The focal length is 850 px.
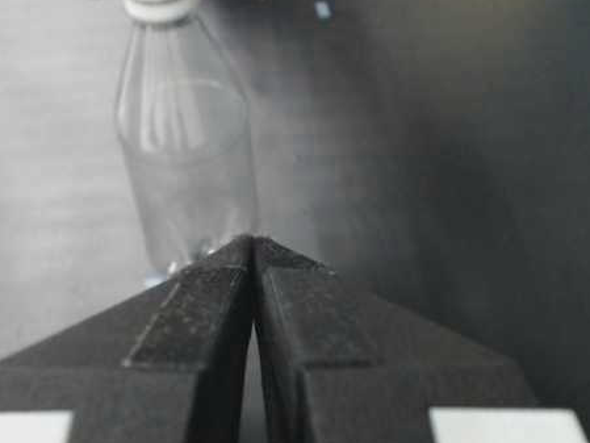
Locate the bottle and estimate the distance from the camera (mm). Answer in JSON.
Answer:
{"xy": [187, 139], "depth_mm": 321}

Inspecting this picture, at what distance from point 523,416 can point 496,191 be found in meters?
0.46

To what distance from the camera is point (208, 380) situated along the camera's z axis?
0.10m

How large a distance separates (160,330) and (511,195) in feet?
1.46

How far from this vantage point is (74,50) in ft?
2.14

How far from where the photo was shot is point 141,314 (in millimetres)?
106

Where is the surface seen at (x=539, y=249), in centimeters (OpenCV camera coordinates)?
(13.7, 1.6, 49.0)

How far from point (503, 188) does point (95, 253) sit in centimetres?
24.9

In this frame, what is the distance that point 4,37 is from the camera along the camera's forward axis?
0.67 m

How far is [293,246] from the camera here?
499 millimetres

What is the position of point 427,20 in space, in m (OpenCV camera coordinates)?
(0.101, -0.153, 0.657)

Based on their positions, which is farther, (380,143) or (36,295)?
(380,143)

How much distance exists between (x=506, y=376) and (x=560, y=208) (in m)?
0.45

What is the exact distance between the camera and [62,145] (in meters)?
0.57

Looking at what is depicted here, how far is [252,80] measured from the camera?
0.61m

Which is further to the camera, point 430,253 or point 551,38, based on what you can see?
point 551,38

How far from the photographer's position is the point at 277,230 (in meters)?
0.51

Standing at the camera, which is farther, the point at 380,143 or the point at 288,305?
the point at 380,143
